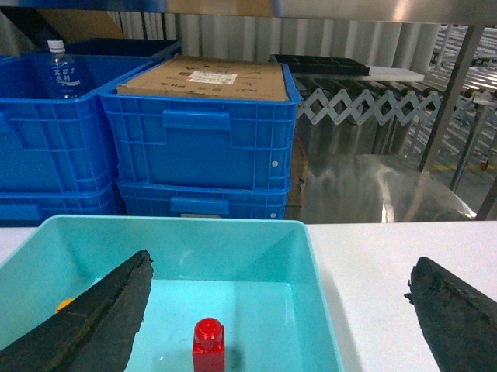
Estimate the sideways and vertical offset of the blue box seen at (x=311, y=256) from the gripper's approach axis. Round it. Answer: Right 5 centimeters and down 15 centimeters.
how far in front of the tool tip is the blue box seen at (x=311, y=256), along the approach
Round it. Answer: 18 centimeters.
